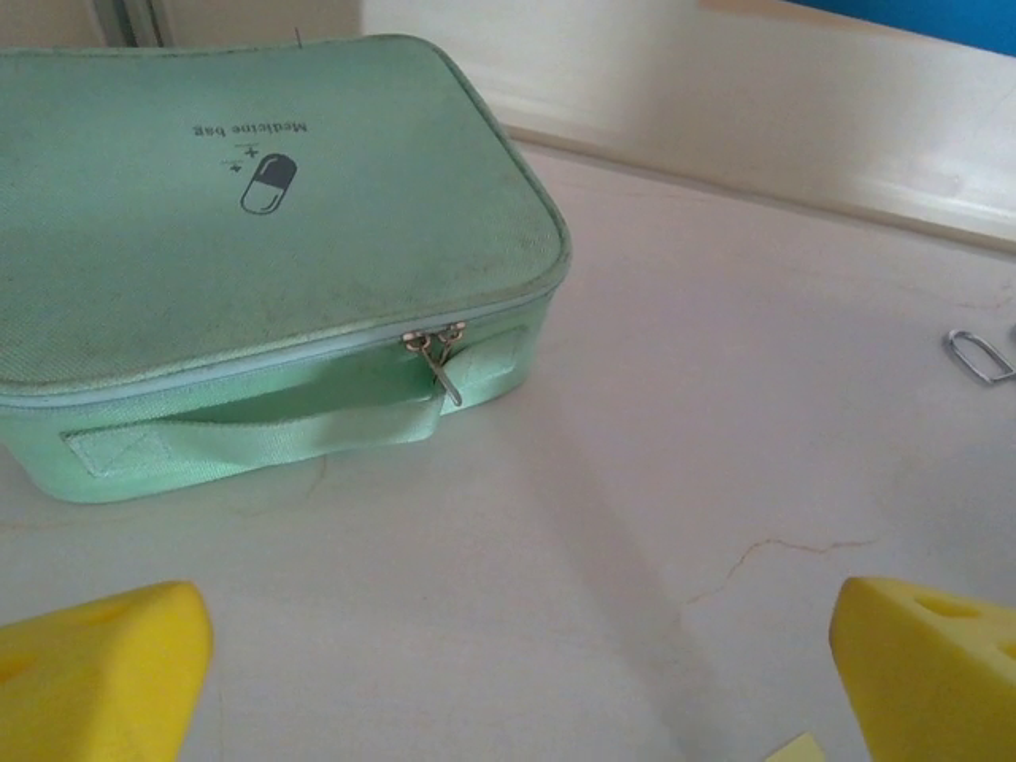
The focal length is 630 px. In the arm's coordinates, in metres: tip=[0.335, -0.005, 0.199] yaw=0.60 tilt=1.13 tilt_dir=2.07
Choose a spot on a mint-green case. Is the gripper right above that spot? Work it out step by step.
Mint-green case: pixel (256, 238)
Going straight down, the gripper lands: below the picture
Gap right in the picture ~ -0.094 m
Gap up in the picture ~ 0.183 m
Picture right, in the arm's axes = (cos(yaw), sin(yaw)) = (cos(0.60), sin(0.60)) = (0.825, 0.565)
Picture up, in the arm's axes = (-sin(yaw), cos(yaw)) = (-0.565, 0.825)
Move = gap right * picture right + gap up * picture up = -0.094 * (0.825, 0.565) + 0.183 * (-0.565, 0.825) = (-0.181, 0.098) m
New position = tip + move = (0.335, -0.005) + (-0.181, 0.098) = (0.154, 0.093) m
Length of the move = sqrt((-0.181)**2 + 0.098**2) = 0.206 m
Lined up (within 0.02 m)? 0.206 >= 0.02, so no
